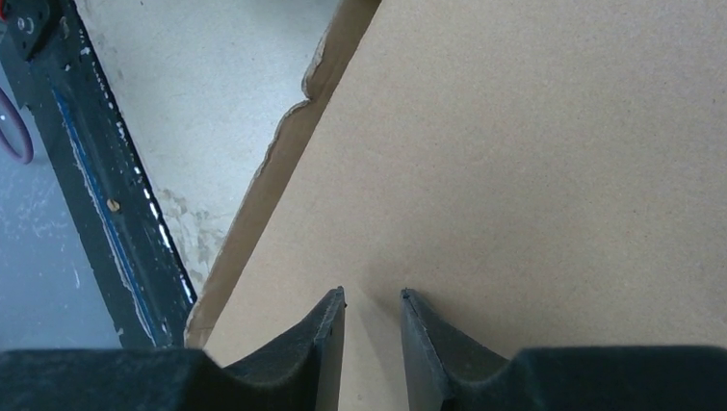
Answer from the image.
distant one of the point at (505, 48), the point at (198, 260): point at (198, 260)
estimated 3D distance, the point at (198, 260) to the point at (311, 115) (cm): 19
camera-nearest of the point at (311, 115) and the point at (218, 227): point at (311, 115)
